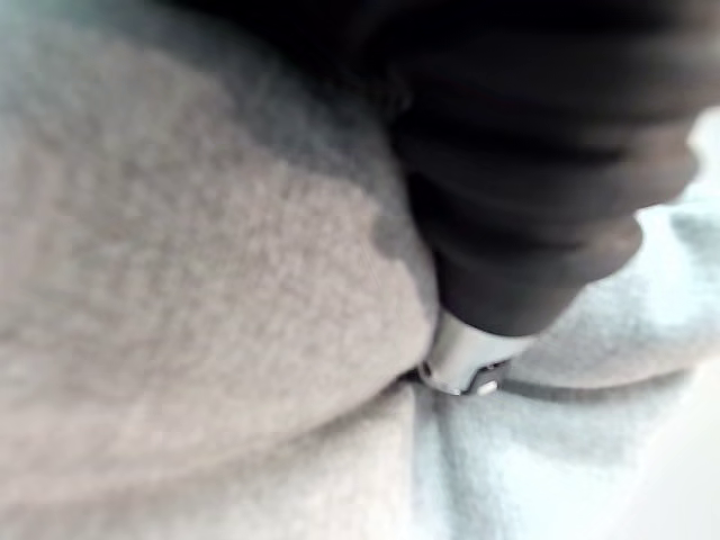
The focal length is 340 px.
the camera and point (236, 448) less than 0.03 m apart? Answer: No.
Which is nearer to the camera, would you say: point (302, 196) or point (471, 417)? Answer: Point (302, 196).
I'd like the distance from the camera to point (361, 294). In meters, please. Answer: 0.064 m.
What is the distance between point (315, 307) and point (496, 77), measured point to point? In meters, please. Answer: 0.044 m.
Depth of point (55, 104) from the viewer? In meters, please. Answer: 0.041 m.
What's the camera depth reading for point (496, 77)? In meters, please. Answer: 0.044 m.
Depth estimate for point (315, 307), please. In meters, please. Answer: 0.060 m.
